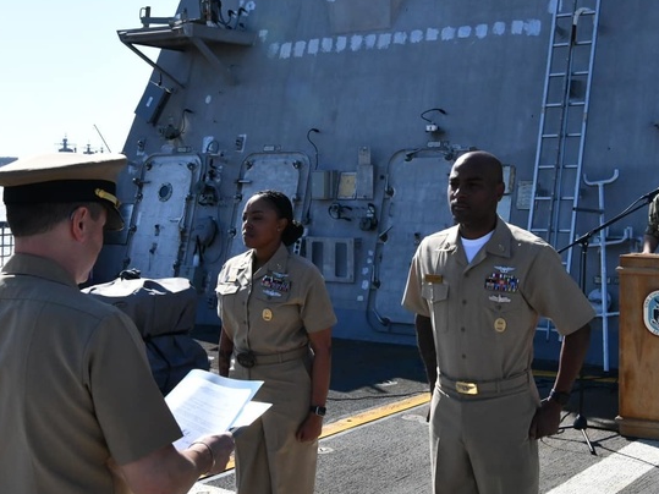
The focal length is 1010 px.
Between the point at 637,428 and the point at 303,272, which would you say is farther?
the point at 637,428

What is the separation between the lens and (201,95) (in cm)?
1242

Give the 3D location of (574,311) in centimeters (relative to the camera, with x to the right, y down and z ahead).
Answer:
(92, 24, 379)

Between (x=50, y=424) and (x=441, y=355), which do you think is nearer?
(x=50, y=424)

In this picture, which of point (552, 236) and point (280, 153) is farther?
point (280, 153)

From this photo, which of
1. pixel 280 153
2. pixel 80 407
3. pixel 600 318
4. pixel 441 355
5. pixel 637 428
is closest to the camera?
pixel 80 407

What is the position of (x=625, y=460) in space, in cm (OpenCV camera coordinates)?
(183, 132, 624)

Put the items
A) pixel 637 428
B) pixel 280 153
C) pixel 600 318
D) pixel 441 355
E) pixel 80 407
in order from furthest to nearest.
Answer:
pixel 280 153
pixel 600 318
pixel 637 428
pixel 441 355
pixel 80 407

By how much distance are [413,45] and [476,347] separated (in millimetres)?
7323

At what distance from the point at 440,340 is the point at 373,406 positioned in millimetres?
4030

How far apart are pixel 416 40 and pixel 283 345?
6.86 m

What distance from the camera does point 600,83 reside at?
937 cm

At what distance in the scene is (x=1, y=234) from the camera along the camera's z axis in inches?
541

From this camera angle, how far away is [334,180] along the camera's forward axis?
10866 mm

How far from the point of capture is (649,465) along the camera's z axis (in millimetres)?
6125

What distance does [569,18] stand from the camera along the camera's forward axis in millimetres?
9577

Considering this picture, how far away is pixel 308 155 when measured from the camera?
1126 centimetres

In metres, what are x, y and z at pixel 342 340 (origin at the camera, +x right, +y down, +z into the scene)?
(0.14, 0.98, 10.68)

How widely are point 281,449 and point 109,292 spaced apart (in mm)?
4375

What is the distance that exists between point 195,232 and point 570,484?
6.97 meters

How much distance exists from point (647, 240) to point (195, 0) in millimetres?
7314

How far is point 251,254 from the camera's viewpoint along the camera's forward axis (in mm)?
4545

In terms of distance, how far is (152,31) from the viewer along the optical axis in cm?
1191
